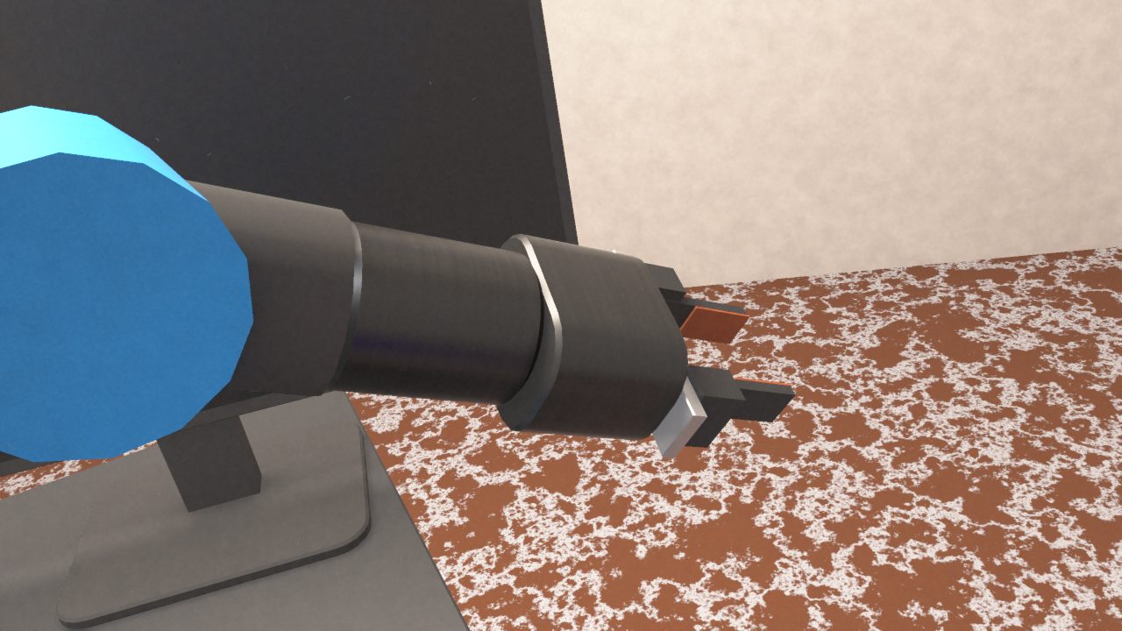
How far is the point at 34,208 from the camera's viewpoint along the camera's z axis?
0.19 meters

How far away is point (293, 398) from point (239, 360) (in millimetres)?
427

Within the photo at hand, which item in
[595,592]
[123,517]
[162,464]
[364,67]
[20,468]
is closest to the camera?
[364,67]

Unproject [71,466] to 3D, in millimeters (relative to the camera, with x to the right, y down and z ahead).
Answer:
(-1327, 410, 2355)

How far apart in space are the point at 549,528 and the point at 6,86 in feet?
4.88

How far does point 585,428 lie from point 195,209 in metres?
0.14

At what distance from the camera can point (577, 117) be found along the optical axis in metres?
2.52

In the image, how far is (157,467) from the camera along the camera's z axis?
75.6cm

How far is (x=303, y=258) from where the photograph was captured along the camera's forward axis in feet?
0.79

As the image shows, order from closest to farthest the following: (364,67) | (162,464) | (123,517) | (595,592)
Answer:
(364,67) < (123,517) < (162,464) < (595,592)

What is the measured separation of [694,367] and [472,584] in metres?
1.53

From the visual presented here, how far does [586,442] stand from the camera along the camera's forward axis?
2099 mm

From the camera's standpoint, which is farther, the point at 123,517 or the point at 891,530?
the point at 891,530

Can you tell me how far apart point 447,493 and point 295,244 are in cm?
182.5

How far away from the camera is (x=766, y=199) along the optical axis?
2.59 meters

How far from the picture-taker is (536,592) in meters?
1.69

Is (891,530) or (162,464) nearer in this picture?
(162,464)

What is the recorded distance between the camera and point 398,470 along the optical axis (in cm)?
211.4

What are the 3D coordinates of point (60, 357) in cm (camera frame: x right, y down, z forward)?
(-11.7, 1.0, 20.3)

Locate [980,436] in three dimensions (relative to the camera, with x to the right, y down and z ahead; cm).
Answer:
(91.7, 26.5, 189.8)

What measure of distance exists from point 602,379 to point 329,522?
423 mm

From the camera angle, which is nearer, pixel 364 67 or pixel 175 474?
pixel 364 67

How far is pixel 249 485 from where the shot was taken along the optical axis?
0.68 meters
